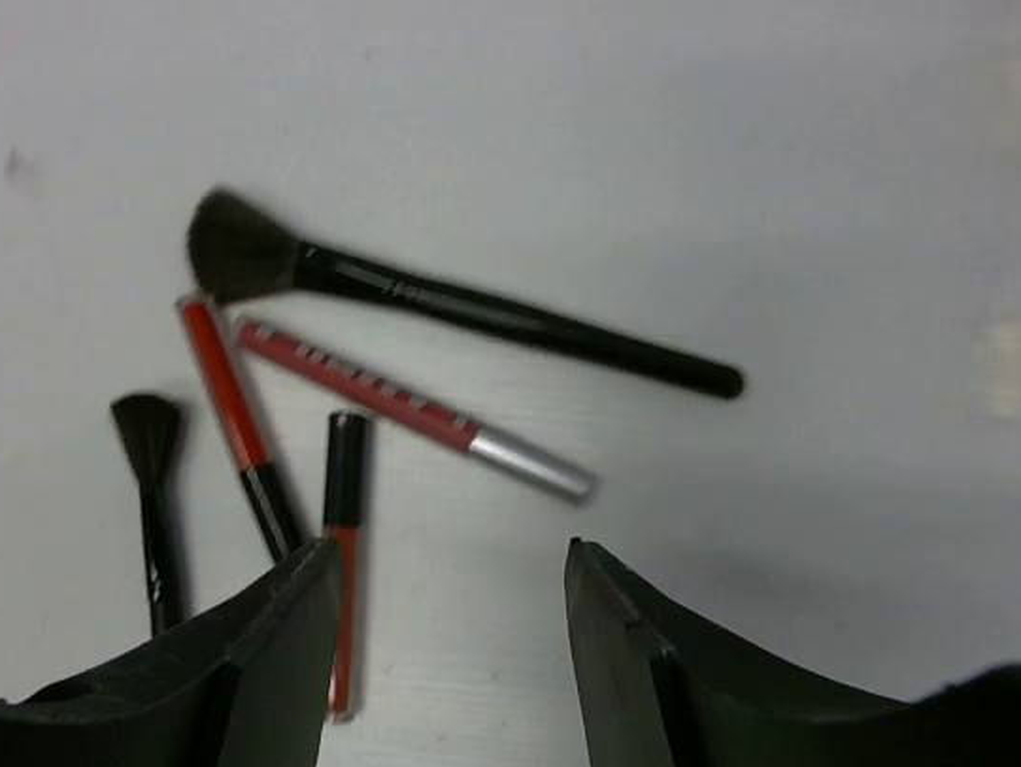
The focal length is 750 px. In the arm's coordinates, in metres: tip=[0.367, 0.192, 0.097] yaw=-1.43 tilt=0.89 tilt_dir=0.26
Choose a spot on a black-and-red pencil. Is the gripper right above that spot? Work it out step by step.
Black-and-red pencil: at (346, 488)
Where the gripper would land: (498, 521)
Offset right in the picture ≈ -0.050 m
Offset up in the picture ≈ 0.011 m
Picture right, in the arm's axes = (cos(yaw), sin(yaw)) = (cos(-1.43), sin(-1.43)) = (0.140, -0.990)
Picture up, in the arm's axes = (-sin(yaw), cos(yaw)) = (0.990, 0.140)
Move = offset right × picture right + offset up × picture up = -0.050 × (0.140, -0.990) + 0.011 × (0.990, 0.140) = (0.004, 0.051) m
Target = tip + move = (0.367, 0.192) + (0.004, 0.051) = (0.371, 0.243) m
Distance to move = √(0.004² + 0.051²) = 0.051 m
Lined up (within 0.02 m)? 0.051 ≥ 0.02, so no
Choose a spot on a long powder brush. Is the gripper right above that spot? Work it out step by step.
Long powder brush: at (457, 312)
Where the gripper would land: (498, 521)
Offset right in the picture ≈ -0.012 m
Offset up in the picture ≈ 0.067 m
Picture right, in the arm's axes = (cos(yaw), sin(yaw)) = (cos(-1.43), sin(-1.43)) = (0.140, -0.990)
Picture up, in the arm's axes = (-sin(yaw), cos(yaw)) = (0.990, 0.140)
Move = offset right × picture right + offset up × picture up = -0.012 × (0.140, -0.990) + 0.067 × (0.990, 0.140) = (0.065, 0.021) m
Target = tip + move = (0.367, 0.192) + (0.065, 0.021) = (0.432, 0.213) m
Distance to move = √(0.065² + 0.021²) = 0.068 m
Lined up (within 0.02 m)? 0.068 ≥ 0.02, so no
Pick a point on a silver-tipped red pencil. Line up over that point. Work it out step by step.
Silver-tipped red pencil: at (402, 405)
Where the gripper would land: (498, 521)
Offset right in the picture ≈ -0.030 m
Offset up in the picture ≈ 0.038 m
Picture right, in the arm's axes = (cos(yaw), sin(yaw)) = (cos(-1.43), sin(-1.43)) = (0.140, -0.990)
Picture up, in the arm's axes = (-sin(yaw), cos(yaw)) = (0.990, 0.140)
Move = offset right × picture right + offset up × picture up = -0.030 × (0.140, -0.990) + 0.038 × (0.990, 0.140) = (0.033, 0.035) m
Target = tip + move = (0.367, 0.192) + (0.033, 0.035) = (0.400, 0.227) m
Distance to move = √(0.033² + 0.035²) = 0.048 m
Already lined up (within 0.02 m)? 0.048 ≥ 0.02, so no
